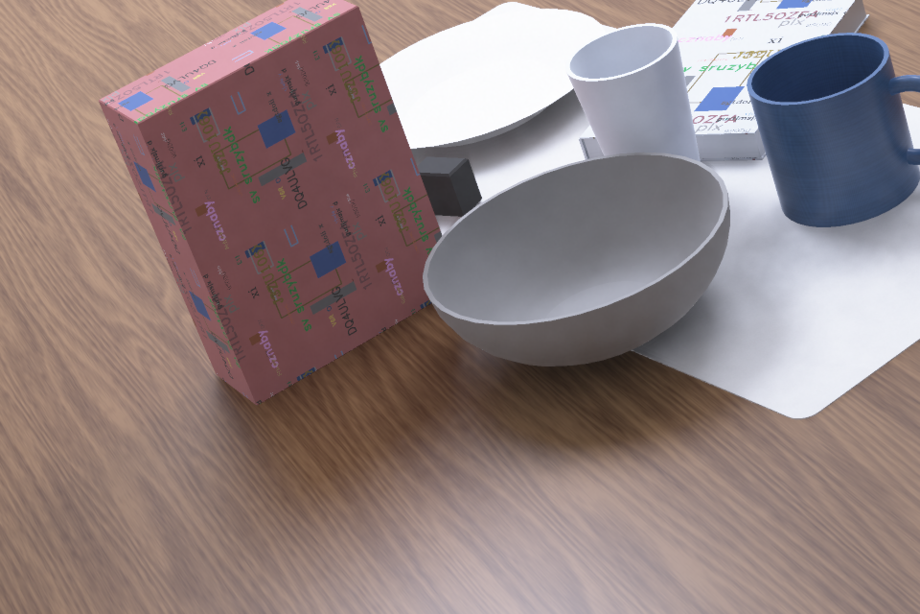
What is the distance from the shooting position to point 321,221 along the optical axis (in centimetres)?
154.2

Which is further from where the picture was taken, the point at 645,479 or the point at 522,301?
the point at 522,301

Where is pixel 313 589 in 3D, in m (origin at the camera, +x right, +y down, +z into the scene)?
(-0.080, 0.154, 1.365)

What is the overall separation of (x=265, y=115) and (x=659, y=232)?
25.3 centimetres

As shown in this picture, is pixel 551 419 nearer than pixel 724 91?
Yes

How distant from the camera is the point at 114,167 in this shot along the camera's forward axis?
1.951 metres

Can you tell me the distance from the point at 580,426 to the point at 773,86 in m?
0.274

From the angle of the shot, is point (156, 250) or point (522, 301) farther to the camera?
point (156, 250)

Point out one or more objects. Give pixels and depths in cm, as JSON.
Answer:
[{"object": "cup", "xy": [634, 91], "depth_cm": 154.3}, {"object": "plate", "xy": [485, 75], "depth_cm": 186.6}]

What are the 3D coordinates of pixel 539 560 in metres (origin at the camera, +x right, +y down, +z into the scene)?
(0.042, 0.134, 1.322)

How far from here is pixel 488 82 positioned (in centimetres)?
185.3

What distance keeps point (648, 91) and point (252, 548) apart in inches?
14.92

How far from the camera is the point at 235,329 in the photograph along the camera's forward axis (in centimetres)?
153.4

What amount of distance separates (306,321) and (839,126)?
0.350 meters

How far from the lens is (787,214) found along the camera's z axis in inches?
60.89

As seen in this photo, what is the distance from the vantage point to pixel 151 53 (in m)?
2.137

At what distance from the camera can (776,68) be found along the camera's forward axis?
1.550m

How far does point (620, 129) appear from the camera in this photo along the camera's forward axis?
1.561 meters
